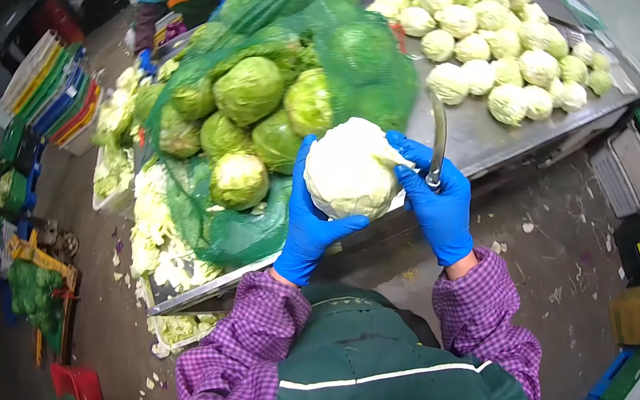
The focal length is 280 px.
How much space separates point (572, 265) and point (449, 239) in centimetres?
170.2

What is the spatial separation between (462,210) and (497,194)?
137.4 cm

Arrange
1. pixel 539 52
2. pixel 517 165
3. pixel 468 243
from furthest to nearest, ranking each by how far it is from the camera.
pixel 517 165 → pixel 539 52 → pixel 468 243

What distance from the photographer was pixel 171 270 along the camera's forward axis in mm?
663

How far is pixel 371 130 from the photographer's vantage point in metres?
0.313

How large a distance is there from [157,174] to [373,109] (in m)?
0.643

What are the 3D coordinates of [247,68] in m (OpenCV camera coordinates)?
(-0.149, -0.264, 0.507)

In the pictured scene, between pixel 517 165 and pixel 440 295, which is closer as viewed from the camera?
pixel 440 295

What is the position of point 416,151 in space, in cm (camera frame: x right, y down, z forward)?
(10.4, -5.4, 29.0)

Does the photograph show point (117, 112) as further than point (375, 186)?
Yes

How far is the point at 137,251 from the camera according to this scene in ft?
2.126

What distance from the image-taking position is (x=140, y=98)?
74.3cm

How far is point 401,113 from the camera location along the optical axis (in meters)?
0.587

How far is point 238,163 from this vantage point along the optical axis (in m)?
0.585

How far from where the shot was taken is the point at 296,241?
0.352 metres

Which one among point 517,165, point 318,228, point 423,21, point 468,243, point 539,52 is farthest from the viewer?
point 517,165

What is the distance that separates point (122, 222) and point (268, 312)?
1.800 metres

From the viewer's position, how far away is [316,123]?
493 mm

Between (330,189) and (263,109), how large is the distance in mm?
341

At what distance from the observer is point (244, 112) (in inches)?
22.00

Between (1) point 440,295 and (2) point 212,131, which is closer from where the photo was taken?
(1) point 440,295

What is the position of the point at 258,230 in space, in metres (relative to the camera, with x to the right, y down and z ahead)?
(-0.142, 0.067, 0.632)

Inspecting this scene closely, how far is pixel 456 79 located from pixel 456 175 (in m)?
0.573
